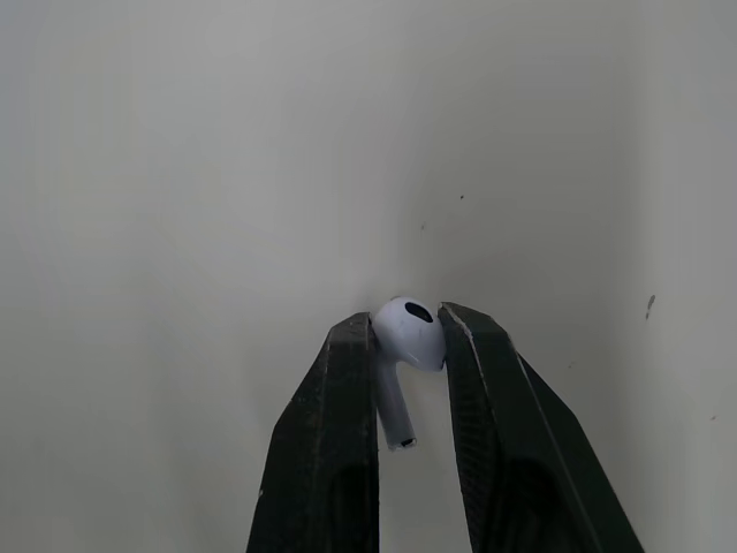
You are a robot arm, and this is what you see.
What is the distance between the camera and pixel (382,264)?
I'd say 10.9 cm.
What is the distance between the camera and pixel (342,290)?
I'd say 11.1 cm.
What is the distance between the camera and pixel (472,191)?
I'd say 10.6 cm.
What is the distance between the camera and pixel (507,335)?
I'd say 7.8 cm.
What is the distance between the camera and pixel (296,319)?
I'd say 11.2 cm.
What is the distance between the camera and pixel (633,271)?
I'd say 11.1 cm.
